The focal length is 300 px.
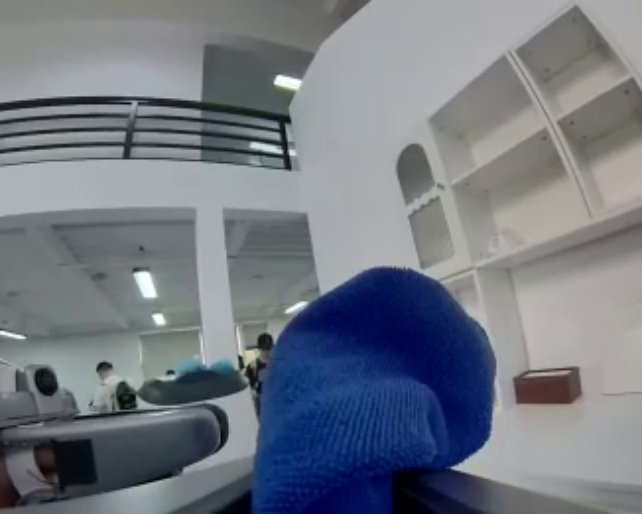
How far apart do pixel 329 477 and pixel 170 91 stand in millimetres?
3803

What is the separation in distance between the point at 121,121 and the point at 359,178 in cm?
237.5

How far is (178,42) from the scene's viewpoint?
3.19 meters

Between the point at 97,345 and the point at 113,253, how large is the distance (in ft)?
6.91

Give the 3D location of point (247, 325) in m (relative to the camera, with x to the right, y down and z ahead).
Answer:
(-1.326, 1.208, 5.123)

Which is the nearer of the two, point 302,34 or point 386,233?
point 386,233

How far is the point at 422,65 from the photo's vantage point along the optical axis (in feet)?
4.75

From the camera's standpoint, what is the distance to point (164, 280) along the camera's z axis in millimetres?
3670

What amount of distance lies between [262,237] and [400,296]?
3.19 m

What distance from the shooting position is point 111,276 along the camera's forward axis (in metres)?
3.29

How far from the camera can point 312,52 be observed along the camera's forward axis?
12.362 ft

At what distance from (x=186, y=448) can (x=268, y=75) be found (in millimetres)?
4426

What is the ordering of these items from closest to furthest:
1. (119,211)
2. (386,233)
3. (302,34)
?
(386,233) < (119,211) < (302,34)

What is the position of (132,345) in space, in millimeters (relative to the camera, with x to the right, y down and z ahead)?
(-3089, 1356, 4270)

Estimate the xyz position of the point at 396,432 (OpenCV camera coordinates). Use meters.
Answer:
(0.020, 0.047, 0.070)

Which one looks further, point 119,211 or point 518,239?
point 119,211

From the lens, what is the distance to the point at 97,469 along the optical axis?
0.295 feet

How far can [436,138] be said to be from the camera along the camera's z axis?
3.700 ft

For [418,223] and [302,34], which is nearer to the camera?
[418,223]

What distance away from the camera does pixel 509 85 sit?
95.7 cm

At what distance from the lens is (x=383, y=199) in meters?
1.76

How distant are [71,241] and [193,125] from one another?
5.702ft

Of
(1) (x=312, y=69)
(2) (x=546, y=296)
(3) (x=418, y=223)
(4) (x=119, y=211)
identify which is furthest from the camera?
(1) (x=312, y=69)
